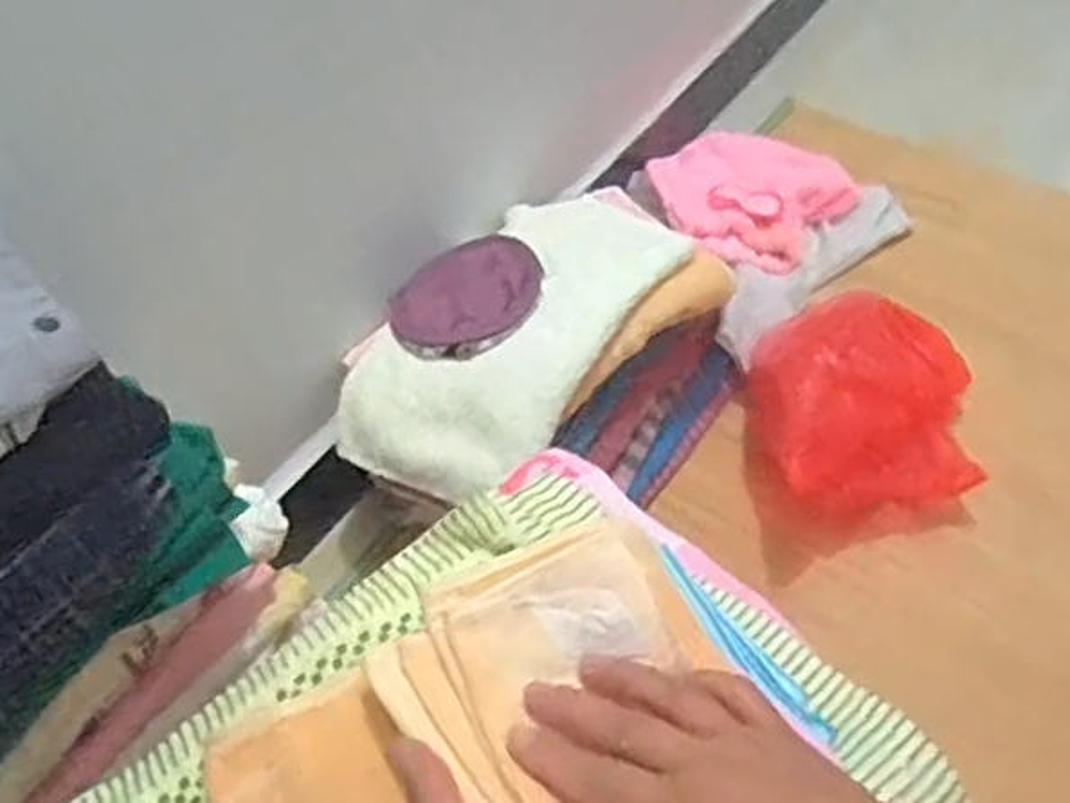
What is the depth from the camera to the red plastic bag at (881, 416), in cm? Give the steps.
Edges: (747, 380), (971, 380)
True size across the line of sight: about 20.4 cm
Size in the image = 971 - 747 = 224 px
Focal length: about 1060 px
Depth = focal length * true size / size in the image = 1060 * 20.4 / 224 = 96.5 cm
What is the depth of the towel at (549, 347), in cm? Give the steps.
Edges: (603, 200), (391, 481)
True size across the line of sight: about 30.2 cm
Size in the image = sqrt((603 - 391)^2 + (481 - 200)^2) = 352 px
Depth = focal length * true size / size in the image = 1060 * 30.2 / 352 = 90.9 cm
